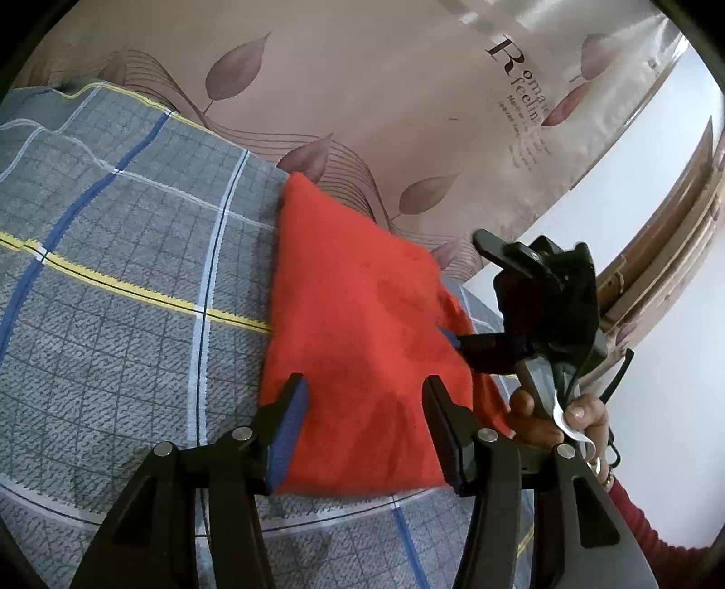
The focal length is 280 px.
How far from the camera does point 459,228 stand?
1.390 ft

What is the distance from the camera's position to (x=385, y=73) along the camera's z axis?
0.225m

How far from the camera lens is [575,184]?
0.386 meters

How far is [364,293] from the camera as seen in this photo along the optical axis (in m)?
0.184

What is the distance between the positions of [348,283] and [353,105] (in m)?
0.222

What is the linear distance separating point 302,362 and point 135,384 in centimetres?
8.4

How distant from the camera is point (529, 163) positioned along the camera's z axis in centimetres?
33.9

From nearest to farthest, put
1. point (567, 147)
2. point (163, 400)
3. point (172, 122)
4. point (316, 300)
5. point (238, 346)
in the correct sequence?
point (163, 400)
point (238, 346)
point (316, 300)
point (172, 122)
point (567, 147)

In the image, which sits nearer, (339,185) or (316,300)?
(316,300)

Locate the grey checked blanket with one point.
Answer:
[113, 254]

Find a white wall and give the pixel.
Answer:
(602,215)

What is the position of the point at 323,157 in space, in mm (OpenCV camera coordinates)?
(-47, -179, 301)

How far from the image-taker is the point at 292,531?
9.0 cm

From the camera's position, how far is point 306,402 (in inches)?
4.56

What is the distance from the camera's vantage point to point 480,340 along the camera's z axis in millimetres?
228

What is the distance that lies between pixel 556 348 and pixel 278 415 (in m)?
0.181

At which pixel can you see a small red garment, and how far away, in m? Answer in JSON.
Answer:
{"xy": [358, 313], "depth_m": 0.169}

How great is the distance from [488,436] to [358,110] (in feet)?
1.059

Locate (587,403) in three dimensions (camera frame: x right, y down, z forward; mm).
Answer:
(161, 69, 143)
